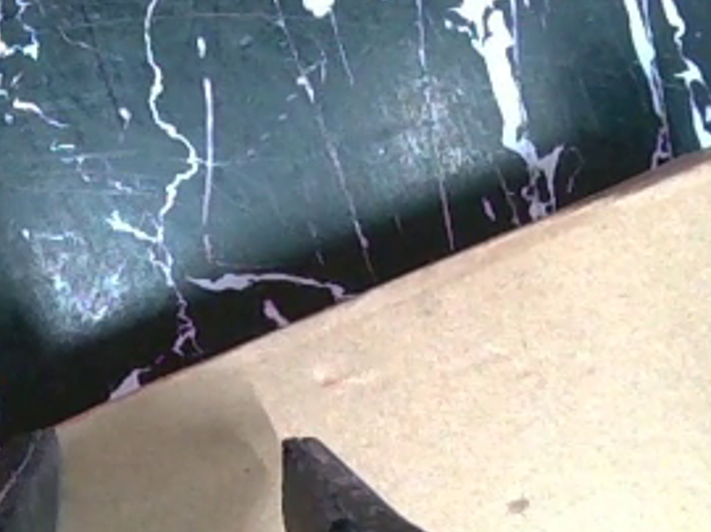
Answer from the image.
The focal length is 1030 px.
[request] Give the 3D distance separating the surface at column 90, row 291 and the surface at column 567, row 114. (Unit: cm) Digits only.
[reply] 11.1
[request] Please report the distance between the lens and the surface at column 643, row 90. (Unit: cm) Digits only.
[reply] 24.3
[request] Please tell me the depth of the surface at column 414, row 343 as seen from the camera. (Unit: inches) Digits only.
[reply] 6.5
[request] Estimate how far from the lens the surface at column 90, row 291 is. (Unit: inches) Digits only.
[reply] 7.6
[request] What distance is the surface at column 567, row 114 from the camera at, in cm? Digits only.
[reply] 23.5
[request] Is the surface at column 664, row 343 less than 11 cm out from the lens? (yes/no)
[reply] No
